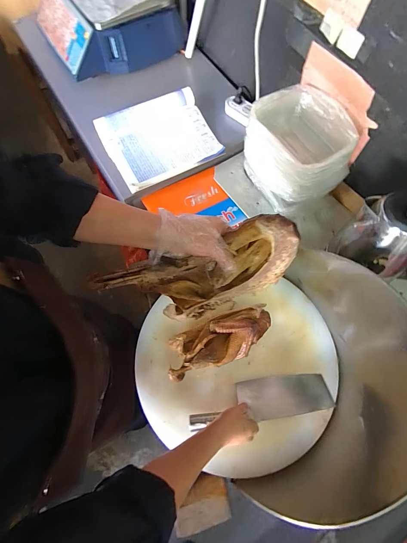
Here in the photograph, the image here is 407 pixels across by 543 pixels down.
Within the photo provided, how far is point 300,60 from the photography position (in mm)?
673

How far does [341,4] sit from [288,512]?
37.00 inches

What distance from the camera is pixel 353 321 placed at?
58.5 cm

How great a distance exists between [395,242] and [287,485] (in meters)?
0.51

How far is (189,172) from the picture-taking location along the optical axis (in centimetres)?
77.7

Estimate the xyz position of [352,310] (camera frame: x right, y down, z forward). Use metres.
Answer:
(0.311, 0.082, 0.572)

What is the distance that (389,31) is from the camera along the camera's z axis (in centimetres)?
49.2

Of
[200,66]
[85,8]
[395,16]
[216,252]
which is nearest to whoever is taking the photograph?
[216,252]

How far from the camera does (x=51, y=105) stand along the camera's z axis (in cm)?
138.7

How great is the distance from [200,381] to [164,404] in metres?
0.10

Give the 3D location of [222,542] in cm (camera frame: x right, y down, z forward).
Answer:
(8.0, 113.6, 114.7)

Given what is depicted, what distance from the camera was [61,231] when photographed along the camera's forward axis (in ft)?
1.21

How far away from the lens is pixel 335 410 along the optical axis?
2.079 feet

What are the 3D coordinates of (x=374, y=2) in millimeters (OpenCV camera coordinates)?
(303, -477, 486)

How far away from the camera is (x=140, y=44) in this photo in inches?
32.48

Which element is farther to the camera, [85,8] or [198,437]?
[85,8]

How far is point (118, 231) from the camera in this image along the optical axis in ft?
1.27

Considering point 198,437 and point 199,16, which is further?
point 199,16

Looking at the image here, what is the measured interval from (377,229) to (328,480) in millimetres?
470

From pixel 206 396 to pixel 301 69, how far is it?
0.82m

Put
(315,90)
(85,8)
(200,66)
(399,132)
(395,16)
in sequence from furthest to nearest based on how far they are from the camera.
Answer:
(200,66) > (85,8) > (315,90) > (399,132) > (395,16)

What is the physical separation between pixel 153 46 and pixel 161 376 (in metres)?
0.97

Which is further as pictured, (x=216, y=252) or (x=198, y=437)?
(x=198, y=437)
